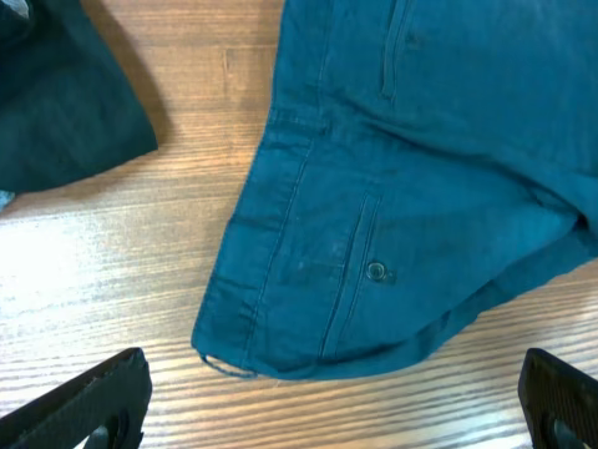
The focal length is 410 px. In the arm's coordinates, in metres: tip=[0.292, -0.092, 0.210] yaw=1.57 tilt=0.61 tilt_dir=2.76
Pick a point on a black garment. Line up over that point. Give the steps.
Black garment: pixel (45, 122)
Where the gripper would land: (265, 298)
Offset right in the image ≈ -0.137 m
Offset up in the image ≈ 0.108 m
Image right, in the arm's axes = (cos(yaw), sin(yaw)) = (cos(1.57), sin(1.57)) = (0.001, 1.000)
Image up, in the arm's axes = (-sin(yaw), cos(yaw)) = (-1.000, 0.001)
Move = offset right × image right + offset up × image up = -0.137 × (0.001, 1.000) + 0.108 × (-1.000, 0.001) = (-0.108, -0.137) m
Target = tip + move = (0.292, -0.092) + (-0.108, -0.137) = (0.184, -0.229) m
Length of the move = √((-0.108)² + (-0.137)²) = 0.174 m
Lined up before moving (within 0.02 m)? 0.174 ≥ 0.02, so no
